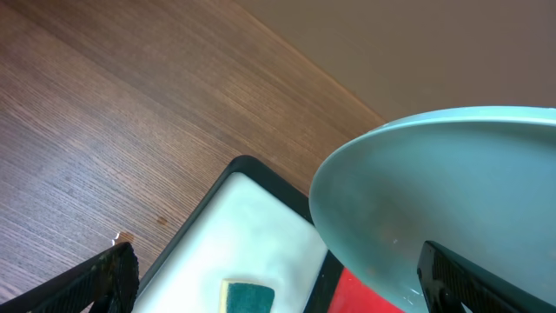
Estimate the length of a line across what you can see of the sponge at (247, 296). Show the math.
Real size ≈ 5.7 cm
Edge pixels: (221, 296), (274, 296)
Apparent size = 274 - 221 = 53 px
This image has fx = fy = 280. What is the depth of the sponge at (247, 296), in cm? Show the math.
Distance = focal length * real size / apparent size = 280 * 5.7 / 53 = 30.1 cm
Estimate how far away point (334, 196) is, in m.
0.175
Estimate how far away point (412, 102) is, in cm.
50.4
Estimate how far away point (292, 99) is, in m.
0.473
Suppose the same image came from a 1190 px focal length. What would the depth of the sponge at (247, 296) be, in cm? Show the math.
Distance = focal length * real size / apparent size = 1190 * 5.7 / 53 = 128.0 cm
